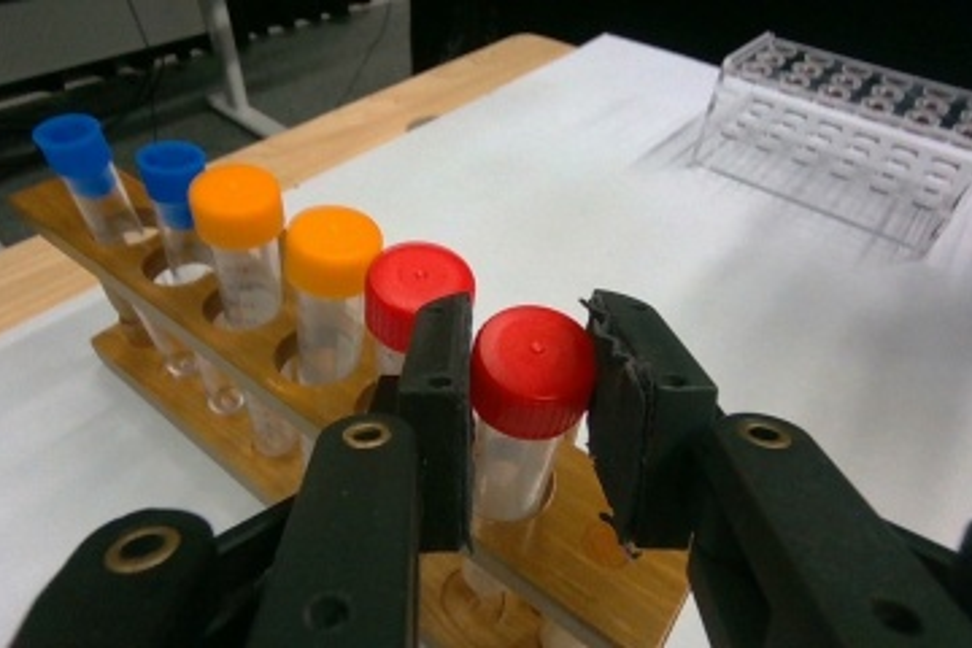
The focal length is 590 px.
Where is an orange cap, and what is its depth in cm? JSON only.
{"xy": [233, 193], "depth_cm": 13.6}
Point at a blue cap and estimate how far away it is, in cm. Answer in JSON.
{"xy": [171, 160], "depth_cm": 15.6}
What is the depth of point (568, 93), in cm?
49.4
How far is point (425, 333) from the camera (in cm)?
8.2
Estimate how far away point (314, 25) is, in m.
2.317
